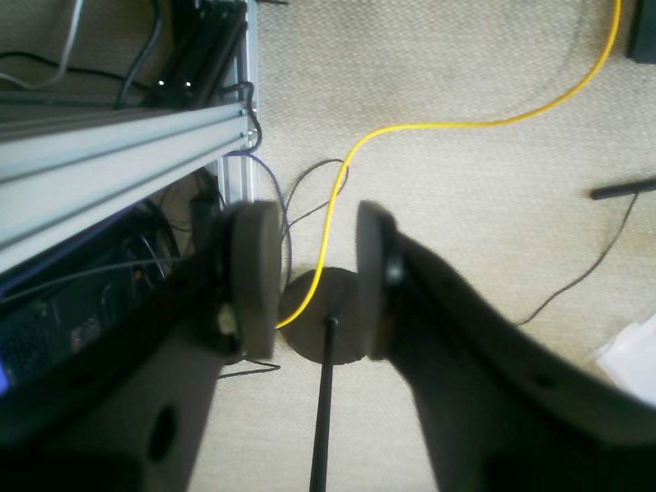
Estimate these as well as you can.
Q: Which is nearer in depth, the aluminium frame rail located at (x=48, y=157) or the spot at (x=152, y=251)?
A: The aluminium frame rail located at (x=48, y=157)
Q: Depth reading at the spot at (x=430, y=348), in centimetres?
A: Around 7.8 cm
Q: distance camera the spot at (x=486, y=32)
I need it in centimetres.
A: Around 59.5 cm
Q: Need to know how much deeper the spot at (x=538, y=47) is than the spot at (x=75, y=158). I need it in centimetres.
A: Around 36.8 cm
